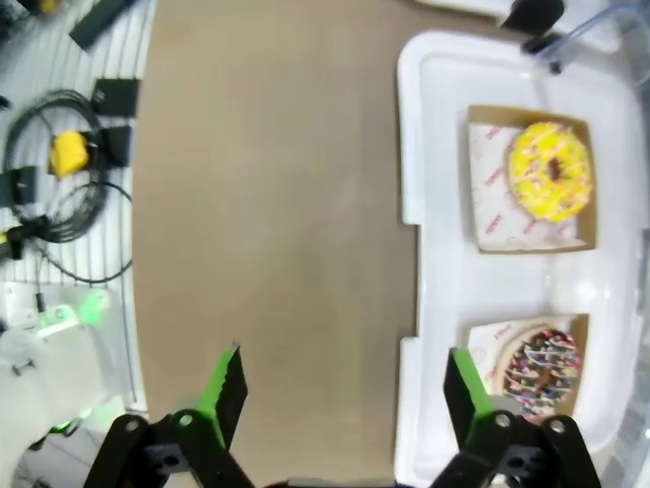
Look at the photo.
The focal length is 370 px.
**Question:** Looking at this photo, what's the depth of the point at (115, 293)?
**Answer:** 469 millimeters

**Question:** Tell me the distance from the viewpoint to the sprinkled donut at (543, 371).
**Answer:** 295 millimeters

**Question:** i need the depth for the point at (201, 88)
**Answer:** 311 millimeters

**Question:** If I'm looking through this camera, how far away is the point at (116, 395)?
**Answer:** 476 millimeters

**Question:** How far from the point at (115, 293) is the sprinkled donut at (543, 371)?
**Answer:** 542 millimeters

